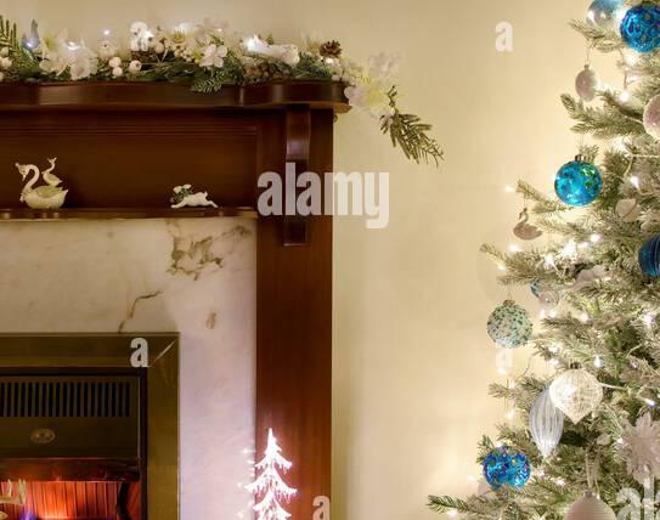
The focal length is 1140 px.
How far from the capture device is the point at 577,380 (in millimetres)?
2840

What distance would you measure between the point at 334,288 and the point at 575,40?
3.68 ft

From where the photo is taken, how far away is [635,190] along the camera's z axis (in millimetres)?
2974

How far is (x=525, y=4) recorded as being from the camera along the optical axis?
3.68 meters

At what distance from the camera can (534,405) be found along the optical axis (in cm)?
297

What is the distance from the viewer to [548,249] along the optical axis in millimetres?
3308

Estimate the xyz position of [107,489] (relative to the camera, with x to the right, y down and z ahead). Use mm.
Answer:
(-670, 690, 3434)

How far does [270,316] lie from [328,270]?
9.0 inches

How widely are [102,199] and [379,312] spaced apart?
95 cm

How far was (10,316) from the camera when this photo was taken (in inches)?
140

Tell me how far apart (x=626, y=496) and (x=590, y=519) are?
0.68 feet

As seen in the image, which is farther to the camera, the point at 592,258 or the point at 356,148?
the point at 356,148

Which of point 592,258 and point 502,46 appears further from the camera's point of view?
point 502,46

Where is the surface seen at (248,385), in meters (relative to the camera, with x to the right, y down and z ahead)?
(-0.26, 0.40, 3.59)

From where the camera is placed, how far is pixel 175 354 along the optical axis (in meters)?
3.50

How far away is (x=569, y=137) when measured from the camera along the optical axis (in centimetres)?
370

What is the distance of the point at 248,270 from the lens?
3.57m

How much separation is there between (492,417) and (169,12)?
5.49ft

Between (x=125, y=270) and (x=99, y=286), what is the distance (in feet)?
0.32

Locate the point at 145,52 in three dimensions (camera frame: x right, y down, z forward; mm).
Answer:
(-544, -611, 3350)
